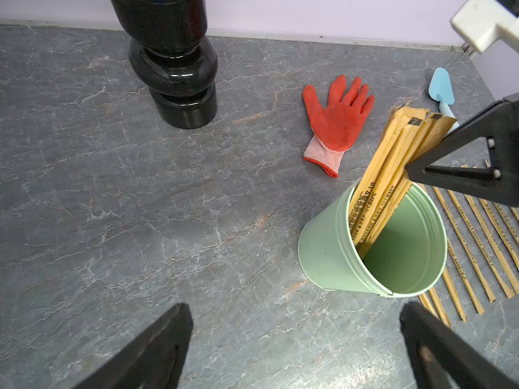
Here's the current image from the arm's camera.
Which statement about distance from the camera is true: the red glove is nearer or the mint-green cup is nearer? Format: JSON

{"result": "the mint-green cup is nearer"}

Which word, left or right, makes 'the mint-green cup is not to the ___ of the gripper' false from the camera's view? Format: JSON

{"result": "right"}

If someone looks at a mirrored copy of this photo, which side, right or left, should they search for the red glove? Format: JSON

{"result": "left"}

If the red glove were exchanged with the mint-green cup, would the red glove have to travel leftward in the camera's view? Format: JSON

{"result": "no"}

